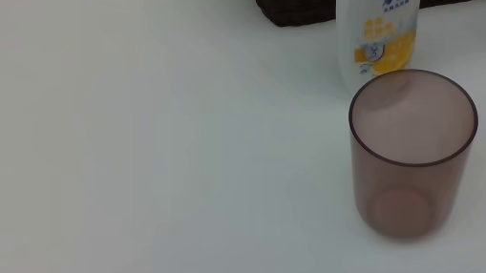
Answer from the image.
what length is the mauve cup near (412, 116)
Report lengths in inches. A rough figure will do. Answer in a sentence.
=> The physical length of the mauve cup near (412, 116) comes to roughly 4 inches.
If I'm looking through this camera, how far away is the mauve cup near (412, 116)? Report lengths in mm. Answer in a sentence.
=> Seen from the camera, the mauve cup near (412, 116) lies at a depth of 361 millimetres.
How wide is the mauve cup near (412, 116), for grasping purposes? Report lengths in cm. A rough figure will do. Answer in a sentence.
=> The real width of the mauve cup near (412, 116) is roughly 7 centimetres.
